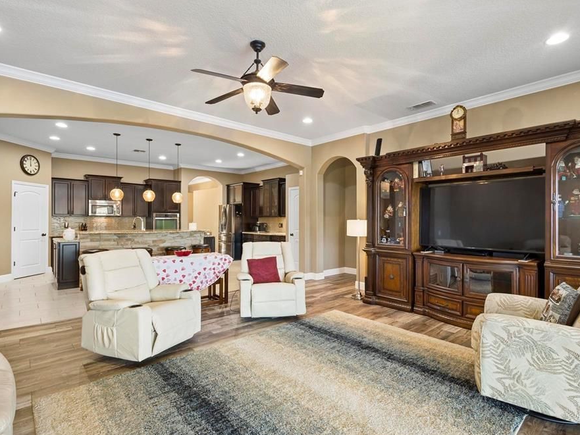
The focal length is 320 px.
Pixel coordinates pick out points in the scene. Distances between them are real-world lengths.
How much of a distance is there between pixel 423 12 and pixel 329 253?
539cm

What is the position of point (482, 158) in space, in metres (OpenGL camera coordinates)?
(2.44, 0.75, -4.05)

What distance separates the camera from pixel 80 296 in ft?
17.6

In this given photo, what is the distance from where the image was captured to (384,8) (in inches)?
98.1

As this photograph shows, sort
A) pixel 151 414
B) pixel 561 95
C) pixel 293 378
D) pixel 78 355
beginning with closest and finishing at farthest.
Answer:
pixel 151 414
pixel 293 378
pixel 78 355
pixel 561 95

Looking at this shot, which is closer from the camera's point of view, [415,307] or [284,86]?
[284,86]

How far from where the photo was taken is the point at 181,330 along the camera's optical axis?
3.19 meters

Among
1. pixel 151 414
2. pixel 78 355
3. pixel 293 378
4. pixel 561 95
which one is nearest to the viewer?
pixel 151 414

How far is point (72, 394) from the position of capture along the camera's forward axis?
238cm

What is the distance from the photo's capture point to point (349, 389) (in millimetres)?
2410

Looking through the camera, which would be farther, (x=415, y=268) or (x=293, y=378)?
(x=415, y=268)

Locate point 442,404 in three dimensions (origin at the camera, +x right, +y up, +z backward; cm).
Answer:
(107, -131, -223)

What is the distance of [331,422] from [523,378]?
132 centimetres

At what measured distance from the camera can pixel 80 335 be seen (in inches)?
142

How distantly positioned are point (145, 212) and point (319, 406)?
27.4 feet

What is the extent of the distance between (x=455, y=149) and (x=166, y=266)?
4079 millimetres

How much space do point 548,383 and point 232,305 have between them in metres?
3.77

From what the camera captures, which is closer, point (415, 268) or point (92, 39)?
point (92, 39)

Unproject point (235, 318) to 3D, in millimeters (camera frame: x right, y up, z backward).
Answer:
(-714, -1317, -4176)

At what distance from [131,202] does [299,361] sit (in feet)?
25.6

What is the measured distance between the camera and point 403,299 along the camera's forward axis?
4547 mm

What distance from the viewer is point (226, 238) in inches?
397

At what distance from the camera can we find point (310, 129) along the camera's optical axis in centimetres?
581
